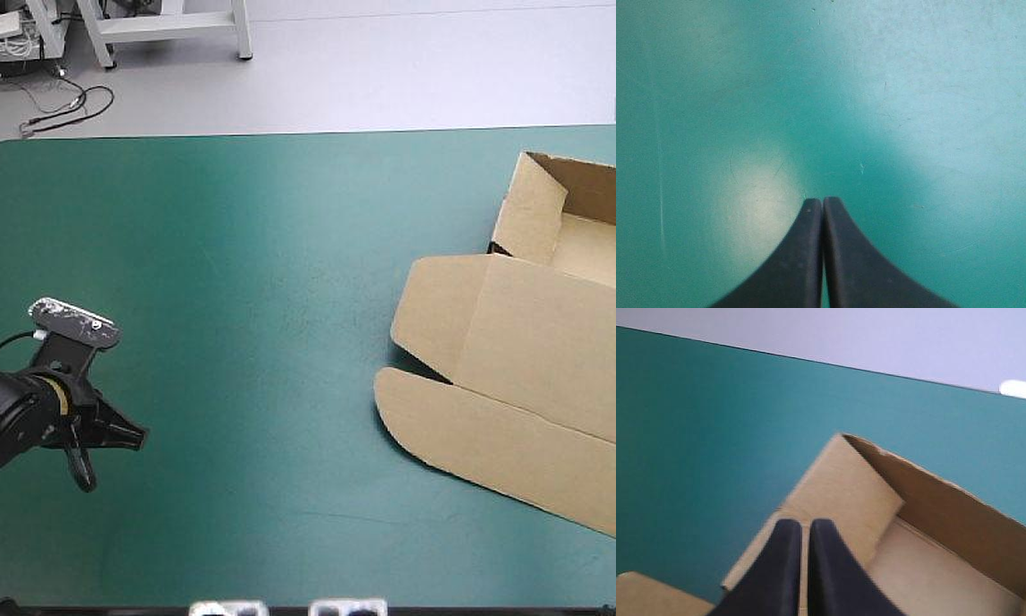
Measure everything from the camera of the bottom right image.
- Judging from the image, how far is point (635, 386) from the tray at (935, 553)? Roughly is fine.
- My estimate is 44 cm.
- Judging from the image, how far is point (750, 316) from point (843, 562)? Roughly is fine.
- My estimate is 62 cm.
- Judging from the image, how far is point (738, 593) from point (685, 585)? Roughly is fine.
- My estimate is 43 cm.
